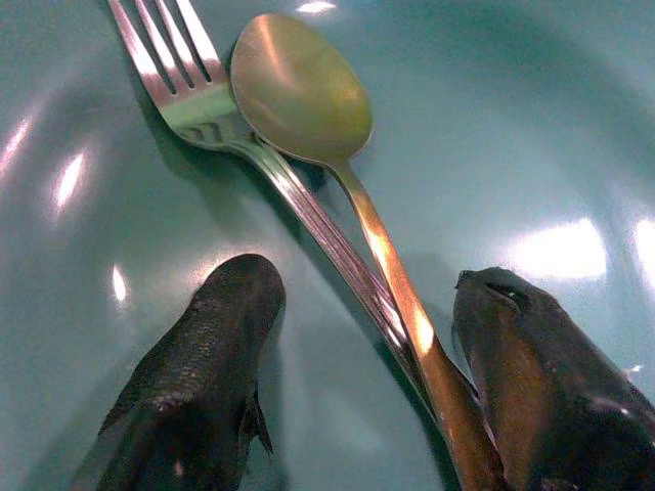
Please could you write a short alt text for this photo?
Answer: A fork and a spoon lie with handles together on a shiny teal surface between two dark gripper fingers.
which one is more distant the fork at pixel (206, 105) or the spot at pixel (490, 282)
Answer: The fork at pixel (206, 105) is further away.
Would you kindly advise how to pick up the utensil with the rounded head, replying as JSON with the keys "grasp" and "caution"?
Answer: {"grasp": "close the fingers gently around the handle", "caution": "lift slowly, as the other utensil lies against it"}
Could you check if the spot at pixel (40, 135) is closer to the camera than 20 centimeters?
Answer: yes
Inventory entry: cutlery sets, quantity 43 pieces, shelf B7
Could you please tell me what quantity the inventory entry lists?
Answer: The entry lists a quantity of 43 pieces.
How far does the camera sit from the spoon at pixel (298, 86)?
Answer: Around 11.7 centimeters.
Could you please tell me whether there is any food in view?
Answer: No, there isn't.
Quick one: depth of the spot at pixel (260, 345)?
Answer: 8.5 centimeters or so.
